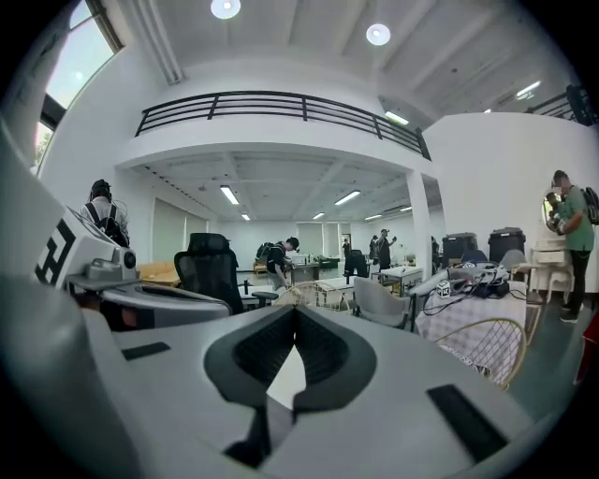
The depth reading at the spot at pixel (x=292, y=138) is 1.7 metres.
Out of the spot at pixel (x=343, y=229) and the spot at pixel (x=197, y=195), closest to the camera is the spot at pixel (x=197, y=195).
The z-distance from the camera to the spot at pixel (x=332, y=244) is 5.7 metres.
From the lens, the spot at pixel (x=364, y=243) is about 5.7 metres away.
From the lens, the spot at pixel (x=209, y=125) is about 1.4 metres away.
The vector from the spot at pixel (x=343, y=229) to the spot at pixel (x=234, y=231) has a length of 4.4 metres.
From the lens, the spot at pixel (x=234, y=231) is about 5.4 metres away.
